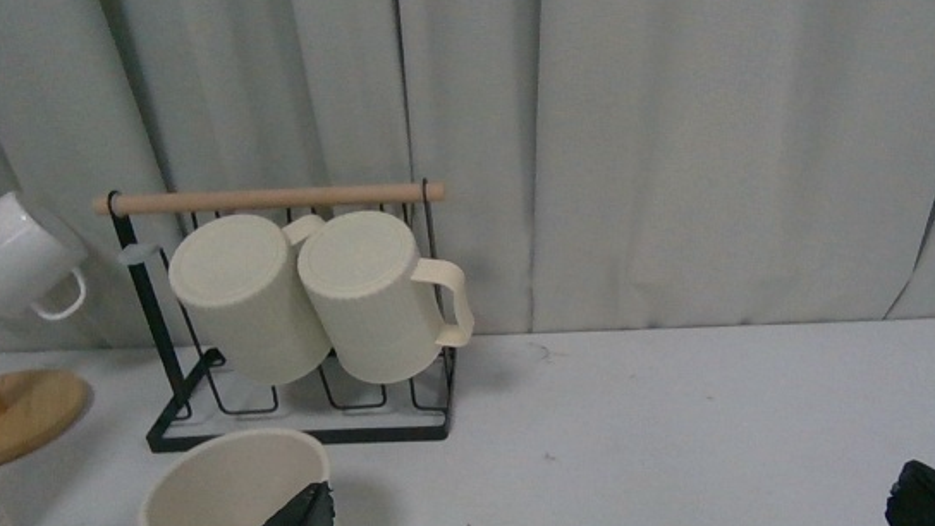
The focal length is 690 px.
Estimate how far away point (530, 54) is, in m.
0.487
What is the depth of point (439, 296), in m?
0.487
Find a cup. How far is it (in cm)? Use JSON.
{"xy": [368, 282], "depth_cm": 41.1}
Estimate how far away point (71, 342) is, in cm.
62.8
